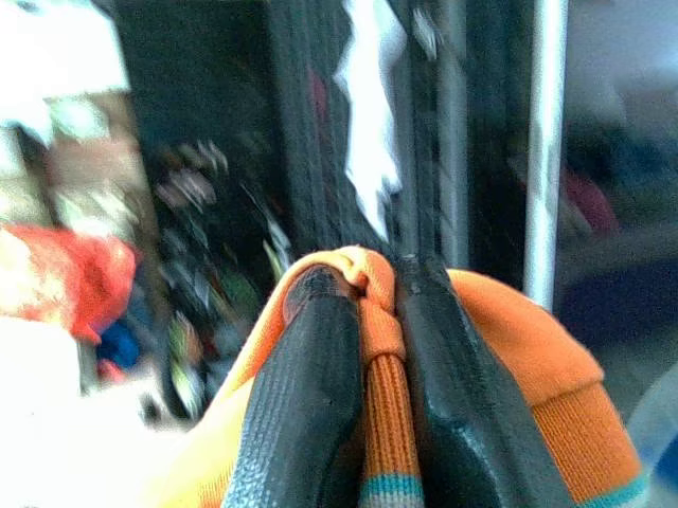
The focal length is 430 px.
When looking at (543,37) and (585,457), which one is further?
(543,37)

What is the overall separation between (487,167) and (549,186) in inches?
5.72

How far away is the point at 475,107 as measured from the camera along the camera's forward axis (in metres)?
0.966

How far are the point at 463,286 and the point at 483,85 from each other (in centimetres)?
97.3

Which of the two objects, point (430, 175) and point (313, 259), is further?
point (430, 175)

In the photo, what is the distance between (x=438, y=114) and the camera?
1020 mm

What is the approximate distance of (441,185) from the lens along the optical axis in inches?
41.71

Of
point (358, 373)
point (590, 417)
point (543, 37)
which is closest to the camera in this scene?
point (358, 373)

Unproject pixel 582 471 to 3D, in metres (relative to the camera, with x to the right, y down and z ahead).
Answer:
(0.045, 0.042, 0.080)

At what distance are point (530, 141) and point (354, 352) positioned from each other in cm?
98.0

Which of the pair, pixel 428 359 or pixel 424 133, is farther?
pixel 424 133

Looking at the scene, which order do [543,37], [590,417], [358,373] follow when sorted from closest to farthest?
[358,373] → [590,417] → [543,37]

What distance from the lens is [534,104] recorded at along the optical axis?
89.8 cm

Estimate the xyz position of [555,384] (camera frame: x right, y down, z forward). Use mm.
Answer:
(42, 27, 85)

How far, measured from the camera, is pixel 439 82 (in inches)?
39.13

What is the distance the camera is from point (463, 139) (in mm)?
988

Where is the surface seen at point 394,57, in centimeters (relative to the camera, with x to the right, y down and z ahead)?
(13.5, -48.3, 108.7)

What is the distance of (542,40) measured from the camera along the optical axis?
0.858 m

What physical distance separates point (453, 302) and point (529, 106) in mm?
968

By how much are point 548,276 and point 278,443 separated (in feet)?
3.350

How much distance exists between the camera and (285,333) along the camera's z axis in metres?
0.072

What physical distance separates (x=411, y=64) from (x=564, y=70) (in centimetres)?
34.2

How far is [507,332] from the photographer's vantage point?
92mm
